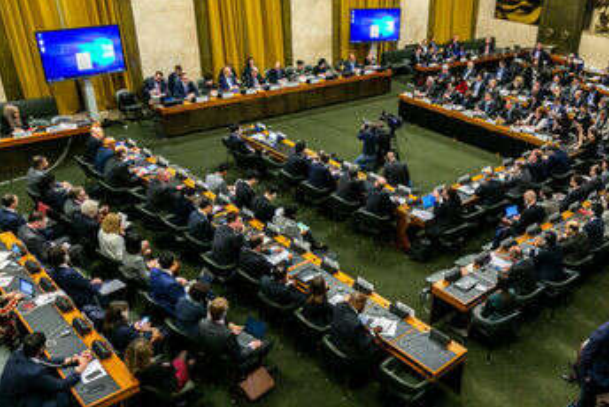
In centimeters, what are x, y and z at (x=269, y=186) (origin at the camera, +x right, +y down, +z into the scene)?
(-60, -31, 1090)

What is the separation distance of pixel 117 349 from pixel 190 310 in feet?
2.80

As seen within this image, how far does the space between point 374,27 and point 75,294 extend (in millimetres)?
13996

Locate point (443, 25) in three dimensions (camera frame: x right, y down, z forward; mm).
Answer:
(5519, -6927, 20657)

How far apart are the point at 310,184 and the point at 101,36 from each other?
6902mm

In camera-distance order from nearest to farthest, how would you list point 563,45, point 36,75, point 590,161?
point 590,161
point 36,75
point 563,45

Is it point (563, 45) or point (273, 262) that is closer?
point (273, 262)

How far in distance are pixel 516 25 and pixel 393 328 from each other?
60.6ft

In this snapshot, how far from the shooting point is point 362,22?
1766 centimetres

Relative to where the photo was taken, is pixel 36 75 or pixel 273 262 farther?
pixel 36 75

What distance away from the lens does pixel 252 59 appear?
15.8 metres

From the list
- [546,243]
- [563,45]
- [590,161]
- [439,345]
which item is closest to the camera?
[439,345]

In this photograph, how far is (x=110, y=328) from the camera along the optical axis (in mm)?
6039

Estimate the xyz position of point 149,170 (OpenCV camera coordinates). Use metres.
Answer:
(-2.54, -0.54, 9.79)

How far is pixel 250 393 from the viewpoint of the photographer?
19.7 feet

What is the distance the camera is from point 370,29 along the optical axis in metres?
17.8

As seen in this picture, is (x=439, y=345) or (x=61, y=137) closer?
(x=439, y=345)

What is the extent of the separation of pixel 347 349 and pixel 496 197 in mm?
4659

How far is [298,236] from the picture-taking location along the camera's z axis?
7658 millimetres

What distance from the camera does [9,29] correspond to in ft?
42.1

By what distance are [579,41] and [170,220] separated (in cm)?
1622

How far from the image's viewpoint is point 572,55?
705 inches

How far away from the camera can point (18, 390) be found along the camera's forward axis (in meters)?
5.01
